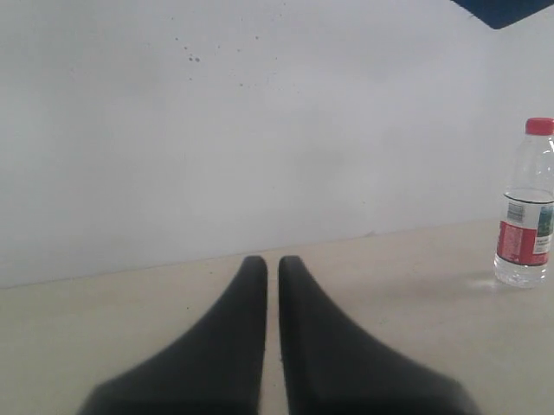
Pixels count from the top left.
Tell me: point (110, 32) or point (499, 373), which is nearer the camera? Point (499, 373)
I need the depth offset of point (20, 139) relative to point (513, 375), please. 14.1 cm
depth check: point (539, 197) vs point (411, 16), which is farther Point (411, 16)
